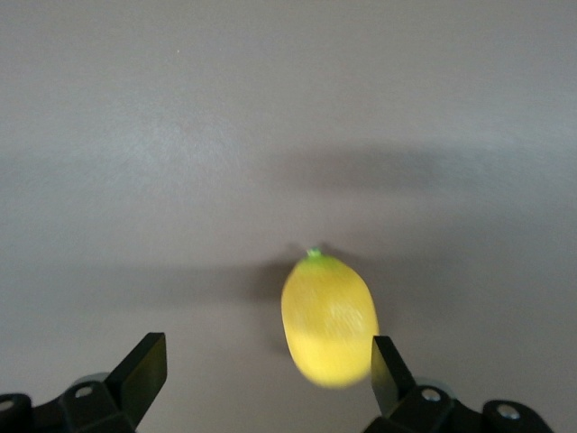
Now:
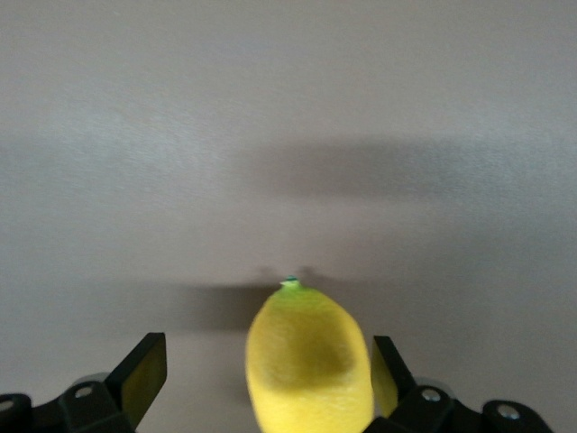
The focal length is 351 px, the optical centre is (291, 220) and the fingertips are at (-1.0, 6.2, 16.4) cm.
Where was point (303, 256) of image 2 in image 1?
[322, 234]
